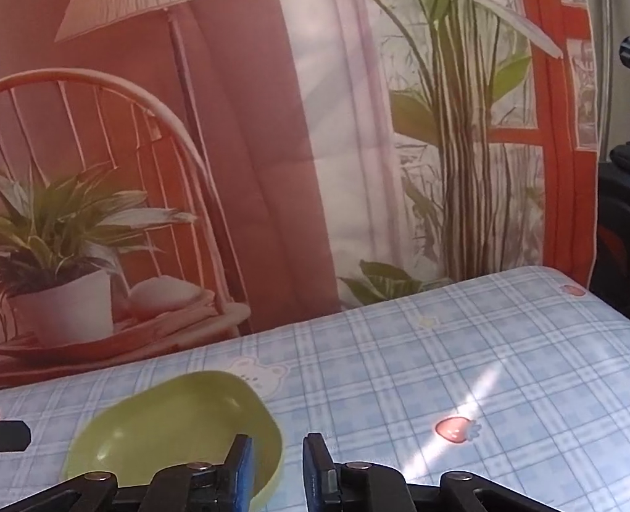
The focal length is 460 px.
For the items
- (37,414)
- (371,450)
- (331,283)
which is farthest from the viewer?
(331,283)

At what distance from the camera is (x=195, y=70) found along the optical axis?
0.44m

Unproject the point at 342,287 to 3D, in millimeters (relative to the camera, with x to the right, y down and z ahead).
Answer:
(34, 39, 578)

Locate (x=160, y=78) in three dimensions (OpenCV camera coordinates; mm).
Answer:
(-154, -188, 434)

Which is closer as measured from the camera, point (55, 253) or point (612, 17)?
point (55, 253)

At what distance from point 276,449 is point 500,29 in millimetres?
498

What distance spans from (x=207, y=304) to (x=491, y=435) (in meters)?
0.38

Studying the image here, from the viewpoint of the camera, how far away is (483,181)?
540 millimetres

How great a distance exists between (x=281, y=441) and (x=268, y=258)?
0.31m

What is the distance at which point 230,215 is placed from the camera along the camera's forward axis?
517mm

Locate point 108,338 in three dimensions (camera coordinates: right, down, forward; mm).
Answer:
(-259, 98, 533)

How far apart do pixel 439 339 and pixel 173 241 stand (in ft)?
1.03

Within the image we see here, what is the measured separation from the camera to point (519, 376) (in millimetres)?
320

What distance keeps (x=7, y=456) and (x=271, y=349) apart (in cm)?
27.4

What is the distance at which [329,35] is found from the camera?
17.59 inches

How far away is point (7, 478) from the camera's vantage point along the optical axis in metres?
0.30

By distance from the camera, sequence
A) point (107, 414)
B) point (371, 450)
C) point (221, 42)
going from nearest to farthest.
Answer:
1. point (371, 450)
2. point (107, 414)
3. point (221, 42)

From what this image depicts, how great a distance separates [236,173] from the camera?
497 millimetres

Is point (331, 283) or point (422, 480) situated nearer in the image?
point (422, 480)

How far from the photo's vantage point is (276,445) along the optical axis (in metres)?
0.27

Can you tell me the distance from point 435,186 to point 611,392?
318 mm

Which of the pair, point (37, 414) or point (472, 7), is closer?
point (37, 414)

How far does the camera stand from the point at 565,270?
0.60 metres
